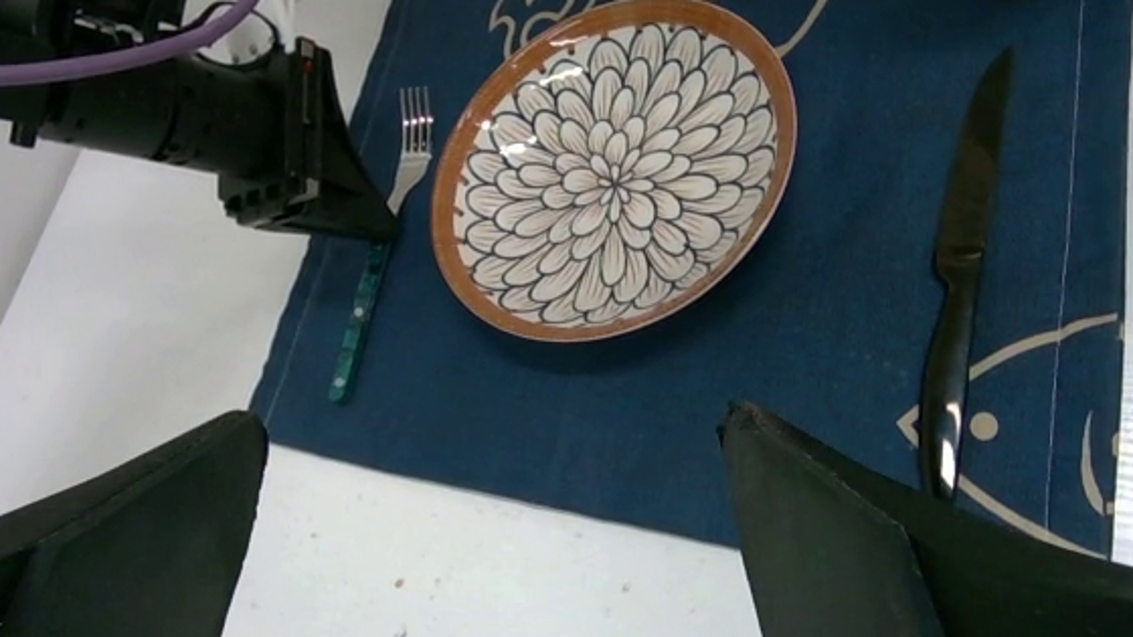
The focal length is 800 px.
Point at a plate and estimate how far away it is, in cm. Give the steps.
Pixel: (616, 166)
Endpoints: (472, 312), (755, 29)
Span in pixels = sqrt((755 - 472)^2 + (312 - 29)^2) = 400 px
Actual span ≈ 20.4 cm
Depth = focal length * actual span / span in pixels = 800 * 20.4 / 400 = 40.8 cm
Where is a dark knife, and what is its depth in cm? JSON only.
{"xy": [962, 276], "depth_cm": 34.1}
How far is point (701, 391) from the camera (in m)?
0.381
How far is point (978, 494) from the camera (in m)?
0.311
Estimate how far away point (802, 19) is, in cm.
43.0
